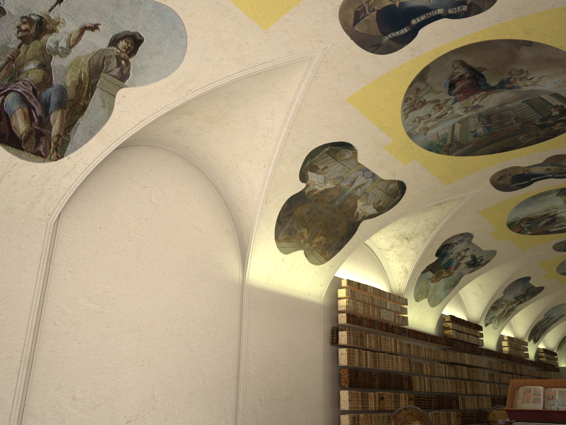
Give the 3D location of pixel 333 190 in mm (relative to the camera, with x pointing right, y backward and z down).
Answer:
(1237, -12114, -796)

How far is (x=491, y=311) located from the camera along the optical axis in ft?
76.8

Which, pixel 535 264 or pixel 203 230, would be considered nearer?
pixel 203 230

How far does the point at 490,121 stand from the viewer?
11.0 meters

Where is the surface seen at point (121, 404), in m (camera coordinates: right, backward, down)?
(-2.80, -8.53, 3.16)

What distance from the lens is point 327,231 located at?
42.8 feet

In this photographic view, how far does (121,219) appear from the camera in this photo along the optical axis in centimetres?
927

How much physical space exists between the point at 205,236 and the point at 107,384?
3734 mm

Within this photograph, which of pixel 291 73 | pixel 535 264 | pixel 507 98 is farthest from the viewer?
pixel 535 264

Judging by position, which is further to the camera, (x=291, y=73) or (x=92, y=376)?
(x=291, y=73)

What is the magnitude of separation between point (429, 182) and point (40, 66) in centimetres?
980

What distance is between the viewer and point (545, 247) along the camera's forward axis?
19.5 meters

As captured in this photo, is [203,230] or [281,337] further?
[281,337]

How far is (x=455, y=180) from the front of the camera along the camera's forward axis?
44.3 ft

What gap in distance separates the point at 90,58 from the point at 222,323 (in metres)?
5.98

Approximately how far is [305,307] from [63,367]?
6711mm

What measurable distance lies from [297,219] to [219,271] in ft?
7.94

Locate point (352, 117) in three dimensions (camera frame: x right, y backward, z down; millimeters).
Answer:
(1472, -10319, -2214)

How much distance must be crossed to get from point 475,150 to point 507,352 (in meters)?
17.0

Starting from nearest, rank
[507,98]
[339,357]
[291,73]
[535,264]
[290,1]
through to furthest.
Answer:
[290,1] < [291,73] < [507,98] < [339,357] < [535,264]

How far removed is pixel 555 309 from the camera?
28.6 m

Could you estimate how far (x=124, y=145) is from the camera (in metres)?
9.65

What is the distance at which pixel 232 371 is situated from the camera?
10722 mm
